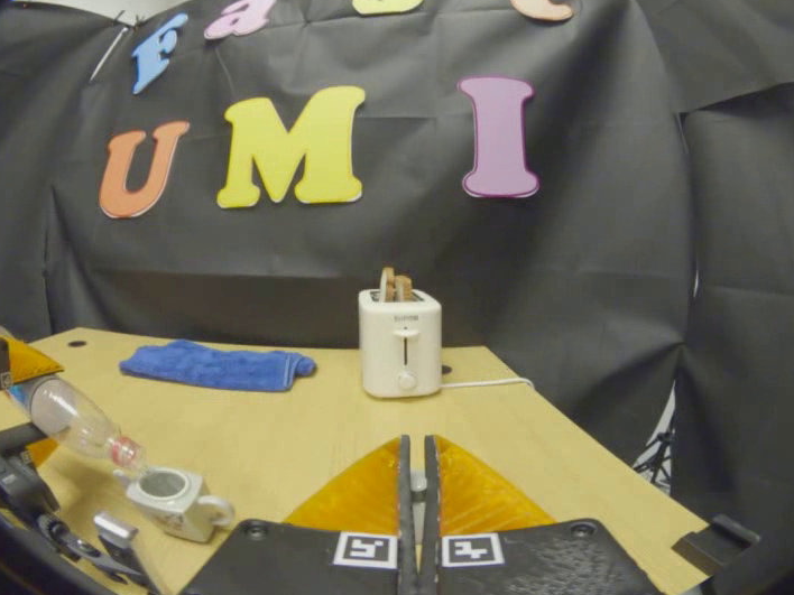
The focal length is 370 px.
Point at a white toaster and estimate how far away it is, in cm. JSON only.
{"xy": [400, 324], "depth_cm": 52.9}
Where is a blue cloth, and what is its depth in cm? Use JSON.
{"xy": [191, 363], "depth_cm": 57.8}
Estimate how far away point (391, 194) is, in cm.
70.0
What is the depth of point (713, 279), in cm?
51.3
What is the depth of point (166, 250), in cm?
72.2
